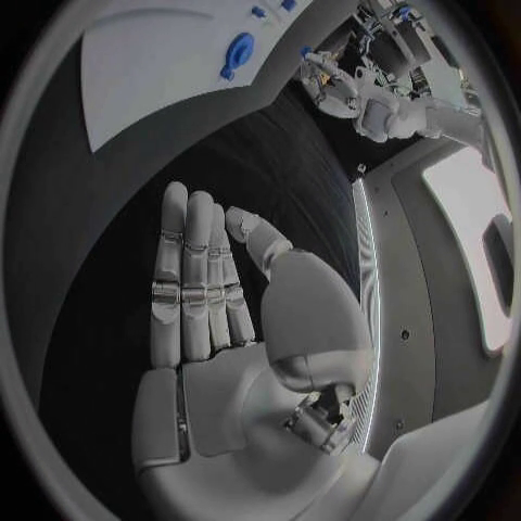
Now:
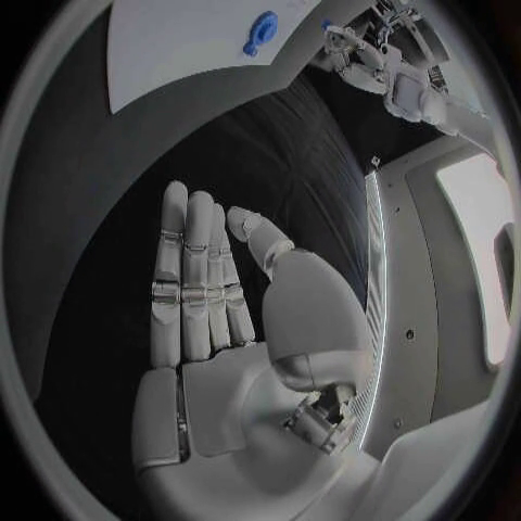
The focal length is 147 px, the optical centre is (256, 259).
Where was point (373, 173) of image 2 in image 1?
[360, 180]
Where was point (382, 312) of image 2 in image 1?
[376, 314]
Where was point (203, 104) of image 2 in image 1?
[187, 128]
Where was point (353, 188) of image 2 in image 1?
[340, 196]
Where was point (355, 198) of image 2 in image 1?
[342, 205]
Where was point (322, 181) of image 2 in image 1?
[309, 193]
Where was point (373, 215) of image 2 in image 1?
[362, 221]
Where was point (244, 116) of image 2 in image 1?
[230, 134]
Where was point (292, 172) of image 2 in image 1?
[279, 186]
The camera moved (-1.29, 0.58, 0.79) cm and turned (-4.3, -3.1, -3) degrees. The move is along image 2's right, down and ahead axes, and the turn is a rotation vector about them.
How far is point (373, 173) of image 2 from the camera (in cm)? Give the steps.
In image 1: (360, 180)
Lens distortion: too large to triangulate
Depth ≈ 222.5 cm
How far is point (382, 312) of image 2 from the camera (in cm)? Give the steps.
In image 1: (376, 314)
Lens distortion: too large to triangulate
Depth ≈ 145.6 cm
